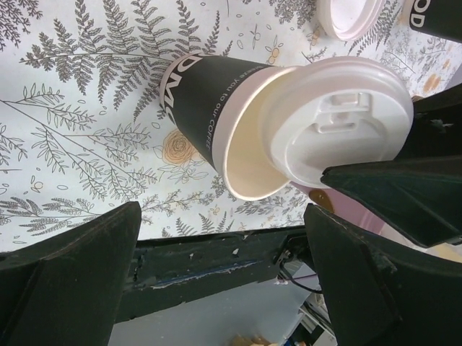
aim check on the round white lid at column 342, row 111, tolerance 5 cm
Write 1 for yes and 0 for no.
0
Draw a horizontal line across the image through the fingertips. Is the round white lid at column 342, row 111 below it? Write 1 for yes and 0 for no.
0.
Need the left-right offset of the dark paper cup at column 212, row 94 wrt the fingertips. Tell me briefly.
Estimate: 0.6 cm to the left.
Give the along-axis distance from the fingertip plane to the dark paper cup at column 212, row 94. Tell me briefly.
6.0 cm from the fingertips.
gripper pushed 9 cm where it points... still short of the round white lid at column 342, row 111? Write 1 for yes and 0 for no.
0
